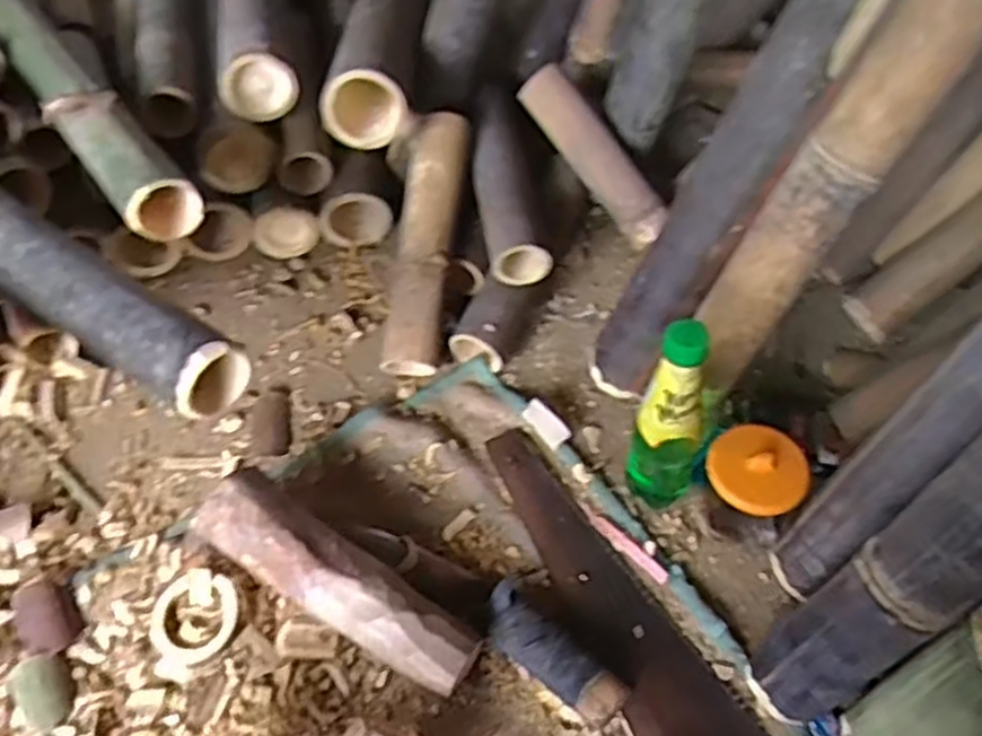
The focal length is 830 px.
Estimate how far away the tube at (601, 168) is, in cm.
88.9
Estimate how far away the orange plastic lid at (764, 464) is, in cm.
67.2
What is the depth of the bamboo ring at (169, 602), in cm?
68.4
